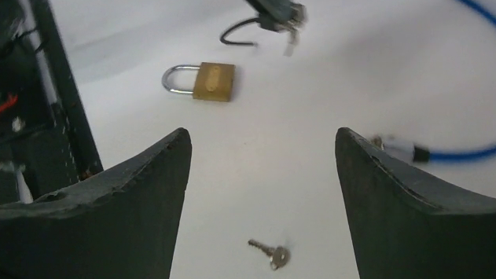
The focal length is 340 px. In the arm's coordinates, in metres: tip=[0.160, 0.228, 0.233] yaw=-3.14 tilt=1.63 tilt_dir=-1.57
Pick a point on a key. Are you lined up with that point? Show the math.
Key: pixel (277, 254)
Spot straight below the gripper: (262, 278)
Error right in the picture ≈ 0.015 m
Error up in the picture ≈ 0.022 m
Picture right, in the arm's axes = (cos(yaw), sin(yaw)) = (cos(-3.14), sin(-3.14)) = (-1.000, -0.002)
Picture up, in the arm's axes = (-sin(yaw), cos(yaw)) = (0.002, -1.000)
Move = error right * picture right + error up * picture up = 0.015 * (-1.000, -0.002) + 0.022 * (0.002, -1.000) = (-0.015, -0.022) m
Goal = tip + move = (0.160, 0.228) + (-0.015, -0.022) = (0.145, 0.206) m
Distance to move = sqrt((-0.015)^2 + (-0.022)^2) = 0.027 m
Lined up (within 0.02 m)? 0.027 >= 0.02, so no
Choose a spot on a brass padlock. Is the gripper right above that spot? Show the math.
Brass padlock: pixel (212, 89)
Spot straight below the gripper: (262, 278)
Error right in the picture ≈ -0.069 m
Error up in the picture ≈ 0.229 m
Picture right, in the arm's axes = (cos(yaw), sin(yaw)) = (cos(-3.14), sin(-3.14)) = (-1.000, -0.002)
Picture up, in the arm's axes = (-sin(yaw), cos(yaw)) = (0.002, -1.000)
Move = error right * picture right + error up * picture up = -0.069 * (-1.000, -0.002) + 0.229 * (0.002, -1.000) = (0.069, -0.229) m
Goal = tip + move = (0.160, 0.228) + (0.069, -0.229) = (0.229, -0.001) m
Distance to move = sqrt(0.069^2 + (-0.229)^2) = 0.239 m
Lined up (within 0.02 m)? 0.239 >= 0.02, so no
